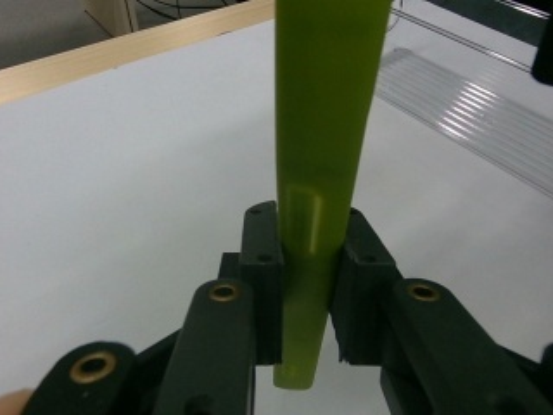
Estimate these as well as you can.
The range from the camera to point column 23, row 28 is 170.4 cm.
The range from the camera to point column 420, row 246 is 24.3 cm.
The range from the camera to point column 80, row 97 is 31.4 cm.
The range from the camera to point column 498, row 320 is 21.3 cm.
The range from the camera to point column 270, row 374 is 18.3 cm.
The range from the camera to point column 171, row 78 is 34.6 cm.
